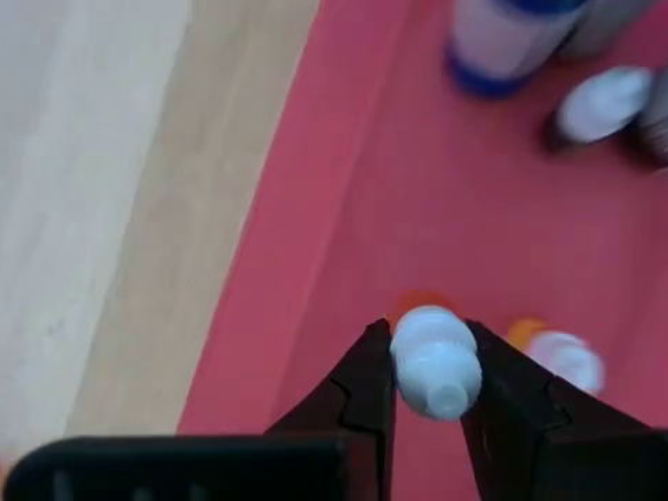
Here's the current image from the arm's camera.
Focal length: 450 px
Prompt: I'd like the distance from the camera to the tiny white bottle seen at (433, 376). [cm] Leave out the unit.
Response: 7.4

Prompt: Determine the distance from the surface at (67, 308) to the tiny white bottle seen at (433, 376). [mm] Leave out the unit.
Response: 169

